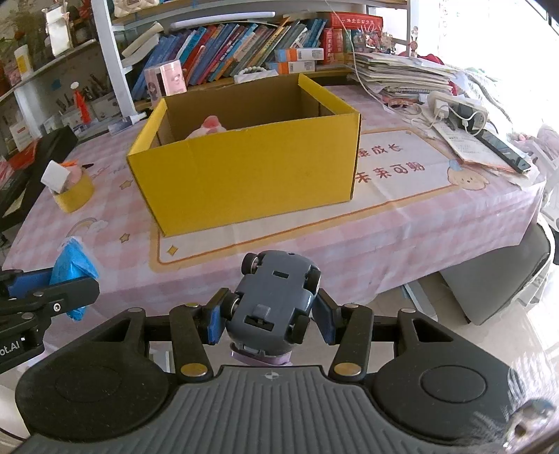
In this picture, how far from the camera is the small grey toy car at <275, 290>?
124 mm

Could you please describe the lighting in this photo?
Bright, with an overexposed right side.

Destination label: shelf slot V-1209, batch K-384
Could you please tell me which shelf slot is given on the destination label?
The shelf slot on the label is V-1209.

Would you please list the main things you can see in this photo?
I can see a yellow box, a row of books, a stack of papers, a table with a pink checked cover, a dark wheeled object and black gripper parts.

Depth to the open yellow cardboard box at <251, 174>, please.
264 mm

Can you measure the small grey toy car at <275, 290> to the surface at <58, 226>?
439 mm

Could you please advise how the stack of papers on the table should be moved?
Please support the stack from underneath with a firm grip so that the loose sheets don't slide off.

